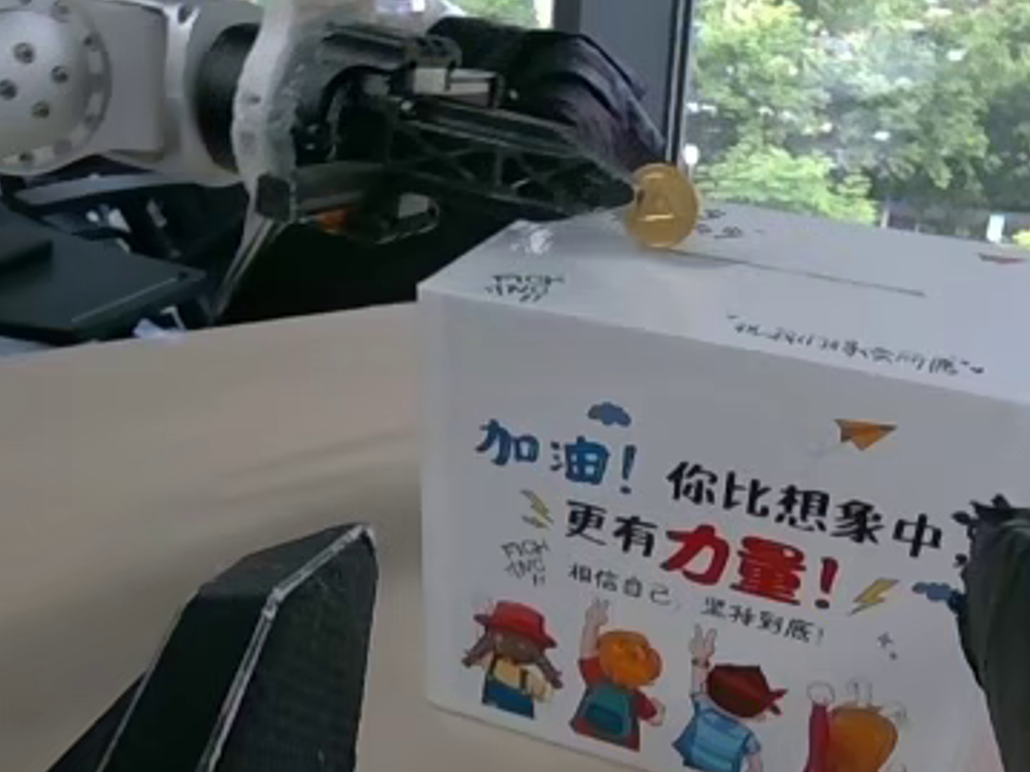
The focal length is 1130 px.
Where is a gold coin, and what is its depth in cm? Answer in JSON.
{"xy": [664, 213], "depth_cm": 32.5}
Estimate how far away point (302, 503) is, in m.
0.46
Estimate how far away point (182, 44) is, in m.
0.35
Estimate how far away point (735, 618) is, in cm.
29.4
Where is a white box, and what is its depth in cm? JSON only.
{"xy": [733, 437], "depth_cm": 27.7}
